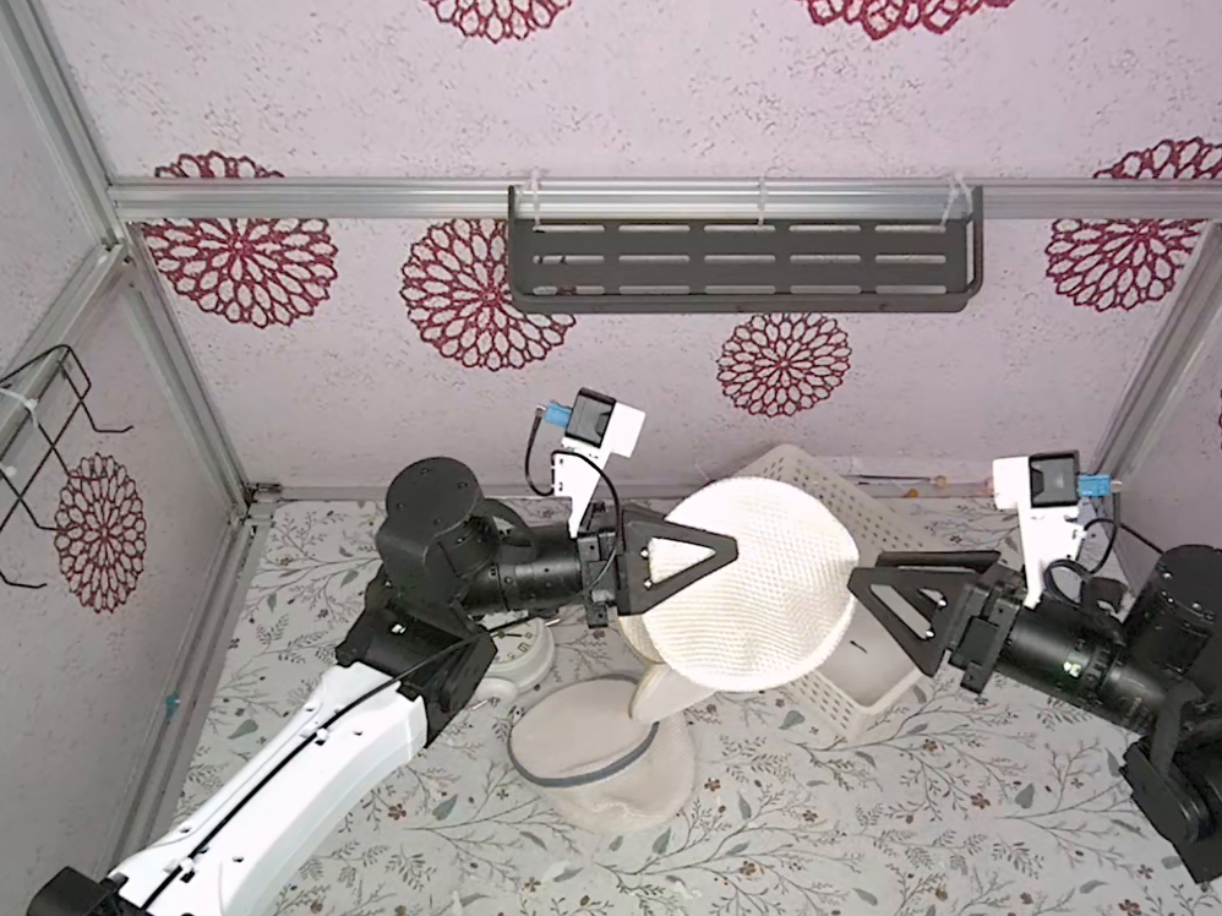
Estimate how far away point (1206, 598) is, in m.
0.46
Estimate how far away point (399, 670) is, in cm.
55.5
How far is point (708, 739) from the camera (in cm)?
99.5
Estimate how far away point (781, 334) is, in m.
1.13
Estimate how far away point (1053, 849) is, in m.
0.92
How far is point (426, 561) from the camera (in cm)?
52.8
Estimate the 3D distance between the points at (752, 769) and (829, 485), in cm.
39.0
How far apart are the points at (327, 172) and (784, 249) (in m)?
0.48
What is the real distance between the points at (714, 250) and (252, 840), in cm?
74.6
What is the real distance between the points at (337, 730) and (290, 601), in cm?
65.8
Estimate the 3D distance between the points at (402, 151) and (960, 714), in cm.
84.7
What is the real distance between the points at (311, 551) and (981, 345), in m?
0.89
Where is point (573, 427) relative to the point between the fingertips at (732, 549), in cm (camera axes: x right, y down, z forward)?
-10.5, -7.6, -3.6
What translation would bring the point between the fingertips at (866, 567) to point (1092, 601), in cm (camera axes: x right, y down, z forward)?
10.9, 2.1, -8.7
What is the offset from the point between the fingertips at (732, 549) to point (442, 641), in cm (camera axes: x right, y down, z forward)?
-18.8, 5.9, -4.1
